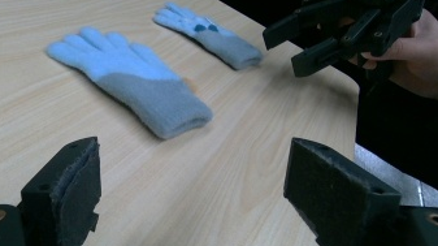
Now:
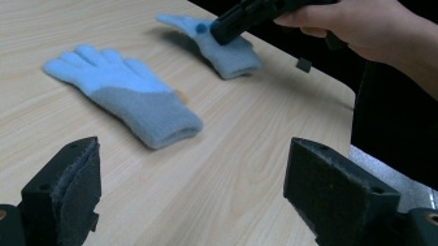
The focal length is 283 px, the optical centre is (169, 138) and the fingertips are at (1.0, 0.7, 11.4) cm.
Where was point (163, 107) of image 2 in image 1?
[172, 95]
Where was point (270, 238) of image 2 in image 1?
[281, 232]
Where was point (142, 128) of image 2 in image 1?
[152, 117]
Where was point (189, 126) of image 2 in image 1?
[198, 116]
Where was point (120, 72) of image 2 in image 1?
[126, 57]
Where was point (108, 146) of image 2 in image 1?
[116, 134]
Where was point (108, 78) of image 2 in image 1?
[115, 64]
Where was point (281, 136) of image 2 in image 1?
[288, 128]
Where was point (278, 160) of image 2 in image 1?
[286, 153]
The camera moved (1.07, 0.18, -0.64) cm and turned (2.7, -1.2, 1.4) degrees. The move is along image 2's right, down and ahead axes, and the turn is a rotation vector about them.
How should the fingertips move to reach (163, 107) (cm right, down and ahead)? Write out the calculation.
Match in image 1: (172, 95)
Lens distortion: small
Corrected for the turn = (172, 95) rotated by (-2.7, 1.2, -1.4) degrees = (177, 108)
Disparity in x = 177 - 163 = 14 px
Pixels from centre = 177 - 169 = 8 px
Depth = (focal length * move right - pixels from centre * move ahead) / disparity = (283 * 1.07 - 8 * (-0.64)) / 14 = (302.81 - (-5.12)) / 14 = 307.93 / 14 = 22.0 cm
Right of the camera = (x - centre x) * depth / focal length = (163 - 169) * 22.0 / 283 = -0.5 cm
Down from the camera = (y - centre y) * depth / focal length = (107 - 138) * 22.0 / 283 = -2.4 cm
From the fingertips = (right, down, depth) - fingertips = (-0.5, -2.4, 22.0) - (1.0, 0.7, 11.4) = (-1.5, -3.1, 10.6) cm
Would the fingertips close on that exact spot? no
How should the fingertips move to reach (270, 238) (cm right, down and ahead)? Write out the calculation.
Match in image 1: (281, 232)
Lens distortion: small
Corrected for the turn = (281, 232) rotated by (-2.7, 1.2, -1.4) degrees = (292, 245)
Disparity in x = 292 - 270 = 22 px
Pixels from centre = 292 - 169 = 123 px
Depth = (focal length * move right - pixels from centre * move ahead) / disparity = (283 * 1.07 - 123 * (-0.64)) / 22 = (302.81 - (-78.72)) / 22 = 381.53 / 22 = 17.3 cm
Right of the camera = (x - centre x) * depth / focal length = (270 - 169) * 17.3 / 283 = 6.2 cm
Down from the camera = (y - centre y) * depth / focal length = (238 - 138) * 17.3 / 283 = 6.1 cm
From the fingertips = (right, down, depth) - fingertips = (6.2, 6.1, 17.3) - (1.0, 0.7, 11.4) = (5.2, 5.4, 5.9) cm
Would the fingertips close on that exact spot? no
